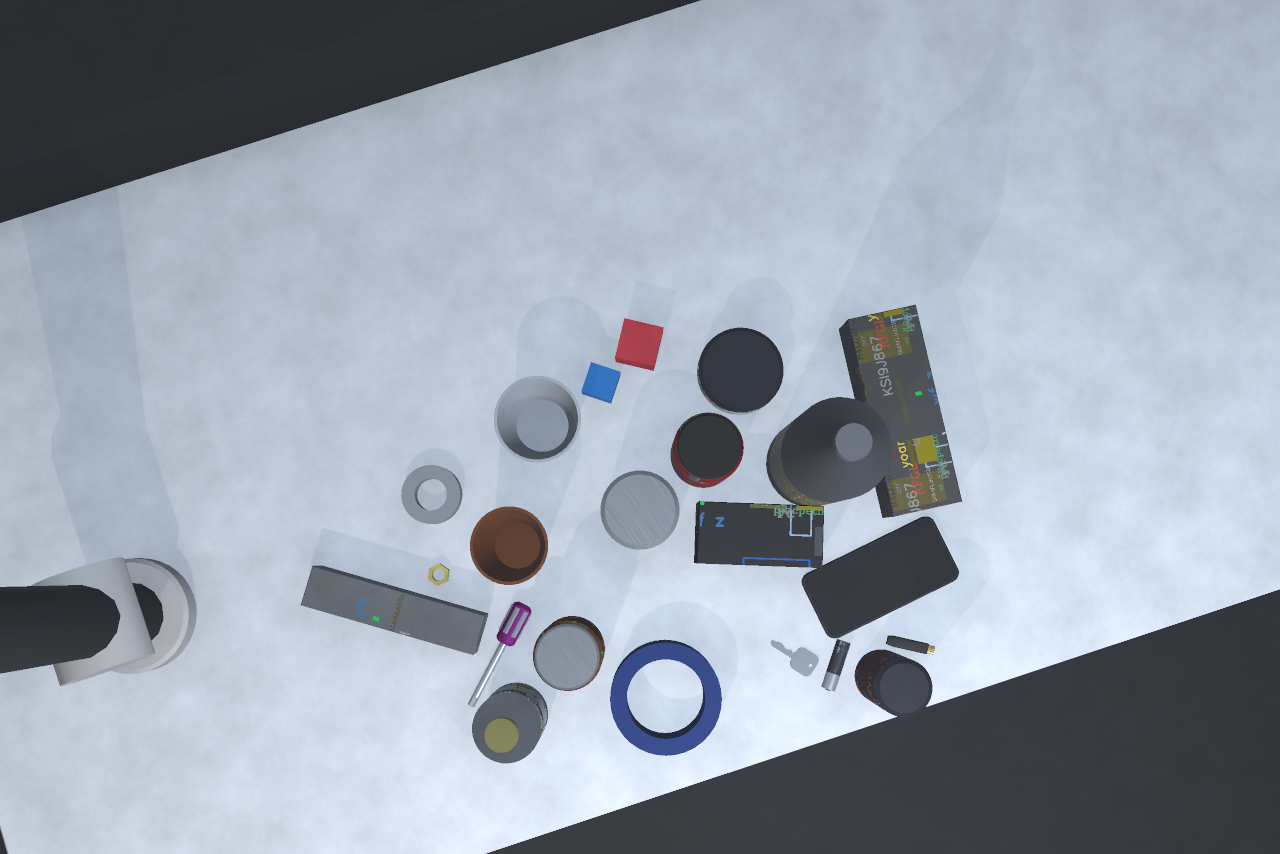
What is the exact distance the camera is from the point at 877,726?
93.80 inches

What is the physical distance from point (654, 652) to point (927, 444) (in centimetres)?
33.1

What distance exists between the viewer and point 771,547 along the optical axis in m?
1.442

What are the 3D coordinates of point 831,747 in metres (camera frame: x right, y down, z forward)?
(0.302, 0.505, 2.380)

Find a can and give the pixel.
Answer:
(639, 510)

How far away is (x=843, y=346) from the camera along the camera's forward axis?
1.528 m

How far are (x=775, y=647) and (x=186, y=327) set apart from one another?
0.677 meters

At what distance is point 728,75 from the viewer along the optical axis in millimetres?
1557

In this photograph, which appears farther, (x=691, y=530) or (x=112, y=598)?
(x=691, y=530)

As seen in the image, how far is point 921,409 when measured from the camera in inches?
57.47

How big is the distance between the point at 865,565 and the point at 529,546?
33.6 centimetres

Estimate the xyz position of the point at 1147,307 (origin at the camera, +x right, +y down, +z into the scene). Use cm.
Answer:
(51.7, -12.2, 153.9)

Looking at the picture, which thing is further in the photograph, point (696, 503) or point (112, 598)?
point (696, 503)

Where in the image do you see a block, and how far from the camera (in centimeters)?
[639, 344], 149.4 centimeters

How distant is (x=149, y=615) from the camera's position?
4.710 feet

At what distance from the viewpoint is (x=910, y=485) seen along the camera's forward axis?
4.770 ft

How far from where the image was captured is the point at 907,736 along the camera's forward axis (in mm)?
2381

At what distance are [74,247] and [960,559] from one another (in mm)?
953
